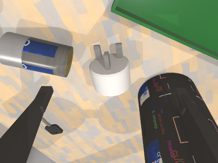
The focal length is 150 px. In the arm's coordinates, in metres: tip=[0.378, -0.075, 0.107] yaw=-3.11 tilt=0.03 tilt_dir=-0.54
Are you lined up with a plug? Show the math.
Plug: pixel (111, 74)
Going straight down, the gripper lands at: (114, 83)
Gap right in the image ≈ -0.002 m
Gap up in the image ≈ 0.009 m
Image right, in the arm's axes = (cos(yaw), sin(yaw)) = (cos(-3.11), sin(-3.11)) = (-1.000, -0.032)
Image up, in the arm's axes = (-sin(yaw), cos(yaw)) = (0.032, -1.000)
Move = gap right × image right + gap up × image up = -0.002 × (-1.000, -0.032) + 0.009 × (0.032, -1.000) = (0.002, -0.009) m
New position = tip + move = (0.378, -0.075) + (0.002, -0.009) = (0.380, -0.084) m
Distance to move = √(0.002² + (-0.009)²) = 0.009 m
Lined up (within 0.02 m)? 0.009 < 0.02, so yes
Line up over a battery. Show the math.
Battery: pixel (35, 54)
Going straight down, the gripper lands at: (114, 83)
Gap right in the image ≈ -0.072 m
Gap up in the image ≈ 0.022 m
Image right, in the arm's axes = (cos(yaw), sin(yaw)) = (cos(-3.11), sin(-3.11)) = (-1.000, -0.032)
Image up, in the arm's axes = (-sin(yaw), cos(yaw)) = (0.032, -1.000)
Move = gap right × image right + gap up × image up = -0.072 × (-1.000, -0.032) + 0.022 × (0.032, -1.000) = (0.073, -0.020) m
New position = tip + move = (0.378, -0.075) + (0.073, -0.020) = (0.451, -0.095) m
Distance to move = √(0.073² + (-0.020)²) = 0.076 m
Already lined up (within 0.02 m)? 0.076 ≥ 0.02, so no
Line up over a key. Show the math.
Key: pixel (52, 127)
Going straight down, the gripper lands at: (114, 83)
Gap right in the image ≈ -0.106 m
Gap up in the image ≈ -0.142 m
Image right, in the arm's axes = (cos(yaw), sin(yaw)) = (cos(-3.11), sin(-3.11)) = (-1.000, -0.032)
Image up, in the arm's axes = (-sin(yaw), cos(yaw)) = (0.032, -1.000)
Move = gap right × image right + gap up × image up = -0.106 × (-1.000, -0.032) + (-0.142) × (0.032, -1.000) = (0.101, 0.145) m
New position = tip + move = (0.378, -0.075) + (0.101, 0.145) = (0.479, 0.070) m
Distance to move = √(0.101² + 0.145²) = 0.177 m
Already lined up (within 0.02 m)? 0.177 ≥ 0.02, so no
